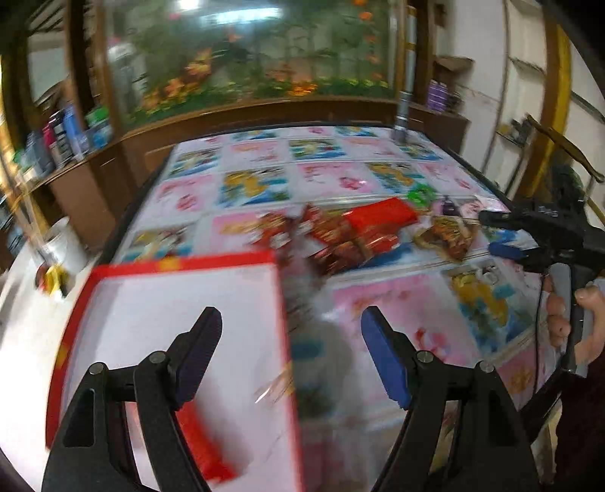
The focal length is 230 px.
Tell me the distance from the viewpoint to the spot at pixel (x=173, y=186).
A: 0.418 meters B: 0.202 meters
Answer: A
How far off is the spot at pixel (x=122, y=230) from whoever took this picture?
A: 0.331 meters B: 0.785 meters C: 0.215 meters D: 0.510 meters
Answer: A
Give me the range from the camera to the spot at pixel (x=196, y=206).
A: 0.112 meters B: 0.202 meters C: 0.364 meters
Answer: C
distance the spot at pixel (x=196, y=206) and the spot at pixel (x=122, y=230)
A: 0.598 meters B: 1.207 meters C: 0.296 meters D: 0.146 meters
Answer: D
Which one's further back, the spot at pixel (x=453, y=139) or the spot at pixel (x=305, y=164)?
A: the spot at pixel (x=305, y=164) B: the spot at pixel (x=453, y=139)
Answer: B
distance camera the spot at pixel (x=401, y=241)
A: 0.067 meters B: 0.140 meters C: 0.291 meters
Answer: C
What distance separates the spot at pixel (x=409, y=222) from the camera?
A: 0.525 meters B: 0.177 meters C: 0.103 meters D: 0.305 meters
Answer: D
